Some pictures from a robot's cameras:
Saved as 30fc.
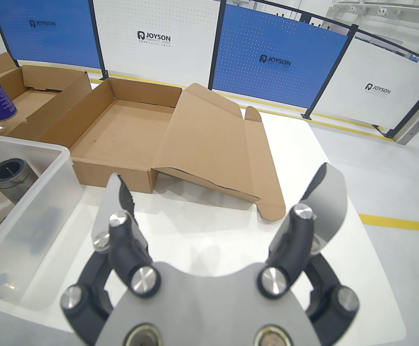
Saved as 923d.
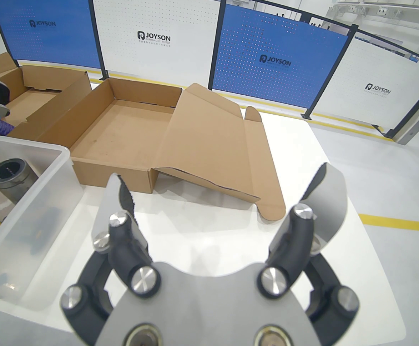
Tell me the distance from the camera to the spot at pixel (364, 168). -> Approximately 5.7 ft.
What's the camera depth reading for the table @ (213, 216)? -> Approximately 1.0 ft.
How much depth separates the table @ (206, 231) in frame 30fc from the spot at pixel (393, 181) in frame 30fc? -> Approximately 4.5 ft.
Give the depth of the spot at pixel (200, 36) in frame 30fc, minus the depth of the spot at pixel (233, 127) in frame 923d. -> 4.6 ft.
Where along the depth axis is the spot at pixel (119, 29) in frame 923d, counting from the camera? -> Approximately 6.2 ft.
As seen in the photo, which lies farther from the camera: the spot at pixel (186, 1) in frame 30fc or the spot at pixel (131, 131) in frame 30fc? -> The spot at pixel (186, 1) in frame 30fc.
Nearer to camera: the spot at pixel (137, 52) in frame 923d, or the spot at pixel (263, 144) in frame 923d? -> The spot at pixel (263, 144) in frame 923d.
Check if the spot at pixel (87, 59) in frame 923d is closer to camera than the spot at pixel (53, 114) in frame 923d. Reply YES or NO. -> NO.
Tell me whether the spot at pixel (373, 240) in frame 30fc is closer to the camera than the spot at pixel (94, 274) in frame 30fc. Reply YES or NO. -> NO.
